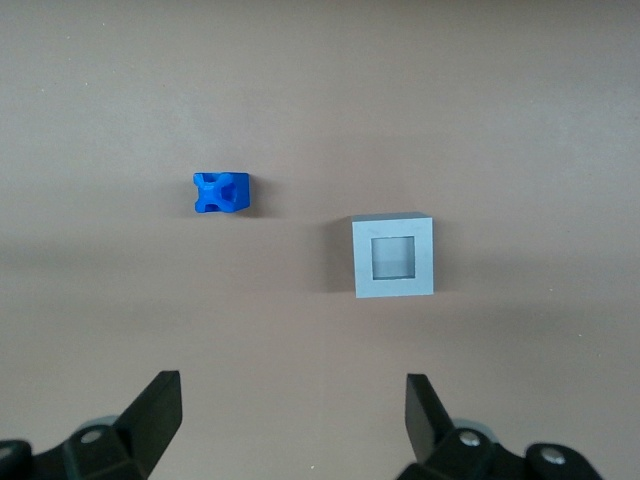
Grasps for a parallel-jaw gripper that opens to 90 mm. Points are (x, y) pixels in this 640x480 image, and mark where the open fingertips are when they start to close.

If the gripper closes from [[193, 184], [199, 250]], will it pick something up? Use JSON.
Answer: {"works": false, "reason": "slips"}

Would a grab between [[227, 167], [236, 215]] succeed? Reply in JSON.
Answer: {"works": true}

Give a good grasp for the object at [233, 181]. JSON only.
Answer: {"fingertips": [[209, 162], [217, 221]]}

